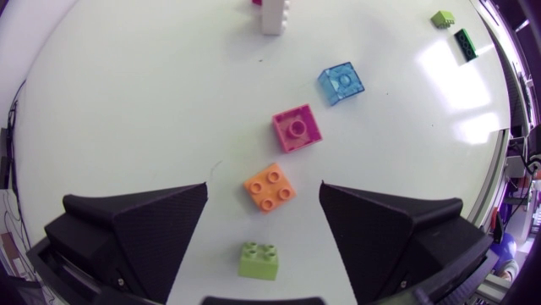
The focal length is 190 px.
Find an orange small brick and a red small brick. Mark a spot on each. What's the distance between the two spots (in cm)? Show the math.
Orange small brick: pixel (270, 186), depth ≈ 15.2 cm
Red small brick: pixel (297, 128), depth ≈ 15.3 cm
Offset across the image ≈ 5.2 cm
Depth offset = 15.3 - 15.2 = 0.1 cm
Total distance = √(offset across the image² + depth offset²) = √(5.2² + 0.1²) = 5.2 cm
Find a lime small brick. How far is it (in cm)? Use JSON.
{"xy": [259, 259], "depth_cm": 13.2}
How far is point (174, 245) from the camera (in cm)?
7.3
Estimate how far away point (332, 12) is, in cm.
18.3
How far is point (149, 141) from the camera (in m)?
0.171
